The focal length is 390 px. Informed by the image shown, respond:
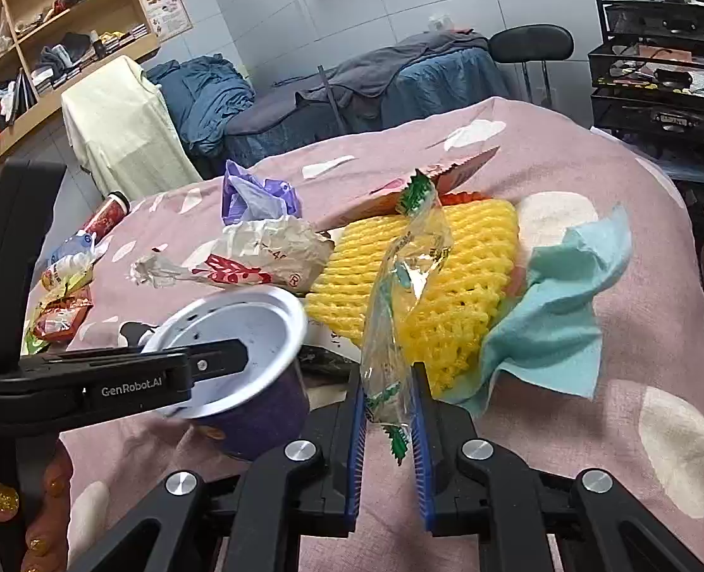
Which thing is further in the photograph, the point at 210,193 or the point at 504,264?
the point at 210,193

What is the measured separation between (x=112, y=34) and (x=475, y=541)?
243.2 cm

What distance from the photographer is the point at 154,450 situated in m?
0.20

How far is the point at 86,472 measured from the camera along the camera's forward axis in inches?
8.12

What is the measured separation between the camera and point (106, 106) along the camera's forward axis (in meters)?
1.39

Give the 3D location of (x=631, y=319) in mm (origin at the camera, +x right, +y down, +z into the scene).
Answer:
(130, 16, 148)

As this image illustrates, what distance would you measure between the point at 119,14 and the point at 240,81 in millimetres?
951

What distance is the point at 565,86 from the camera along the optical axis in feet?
3.64

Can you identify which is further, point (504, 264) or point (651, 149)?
point (651, 149)

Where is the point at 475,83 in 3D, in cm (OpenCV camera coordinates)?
(38.5, -65.5, 108.8)

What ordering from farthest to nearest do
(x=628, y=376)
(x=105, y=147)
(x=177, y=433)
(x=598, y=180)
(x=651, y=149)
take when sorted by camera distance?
(x=105, y=147)
(x=651, y=149)
(x=598, y=180)
(x=177, y=433)
(x=628, y=376)

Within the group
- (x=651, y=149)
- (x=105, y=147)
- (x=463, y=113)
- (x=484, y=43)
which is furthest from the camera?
(x=105, y=147)

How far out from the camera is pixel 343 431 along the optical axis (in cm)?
8.6

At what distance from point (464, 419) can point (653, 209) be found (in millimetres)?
230

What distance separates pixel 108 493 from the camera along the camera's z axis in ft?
0.60

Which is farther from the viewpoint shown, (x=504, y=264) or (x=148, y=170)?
(x=148, y=170)

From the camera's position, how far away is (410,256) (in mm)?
134

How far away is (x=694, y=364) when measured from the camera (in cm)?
14.2

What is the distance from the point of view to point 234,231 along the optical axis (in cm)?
20.0

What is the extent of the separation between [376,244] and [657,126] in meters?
0.63

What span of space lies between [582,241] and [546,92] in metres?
1.33

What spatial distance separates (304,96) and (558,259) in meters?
1.15

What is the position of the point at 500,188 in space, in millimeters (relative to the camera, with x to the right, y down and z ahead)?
(107, -71, 263)
